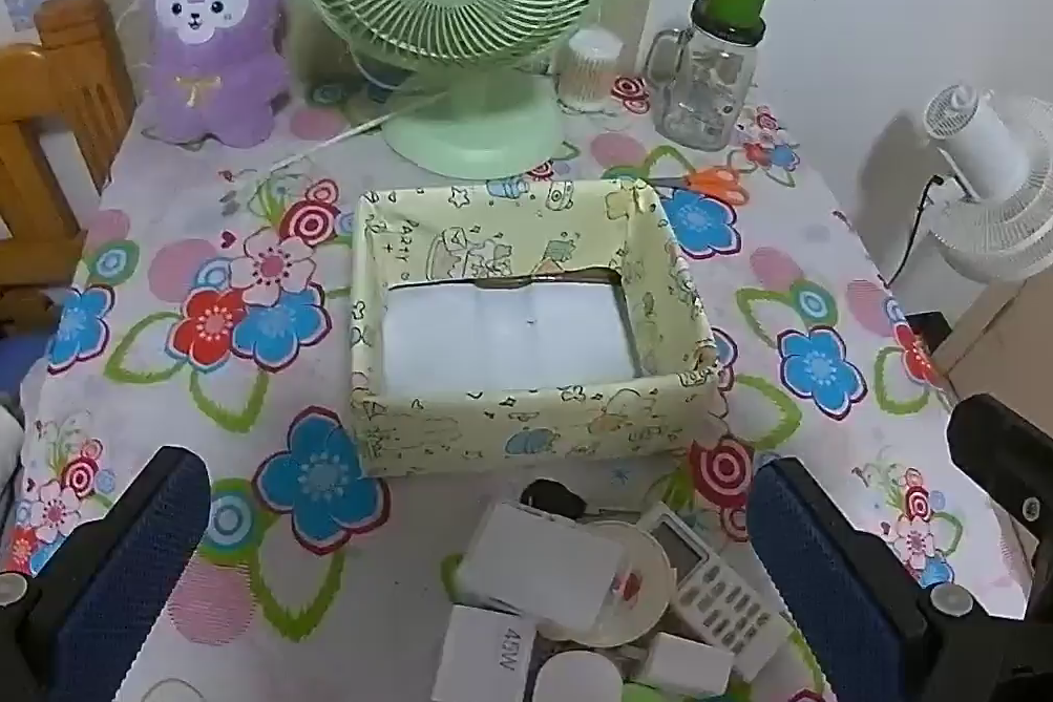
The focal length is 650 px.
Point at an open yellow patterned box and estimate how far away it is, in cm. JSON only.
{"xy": [532, 423], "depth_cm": 32.8}
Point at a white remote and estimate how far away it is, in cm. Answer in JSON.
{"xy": [721, 591], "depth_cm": 31.9}
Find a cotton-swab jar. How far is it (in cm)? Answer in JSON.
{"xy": [590, 66], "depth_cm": 59.9}
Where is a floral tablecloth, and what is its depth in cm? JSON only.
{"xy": [816, 365], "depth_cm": 44.9}
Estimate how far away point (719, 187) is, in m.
0.58
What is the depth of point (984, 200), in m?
0.67
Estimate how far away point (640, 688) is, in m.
0.29
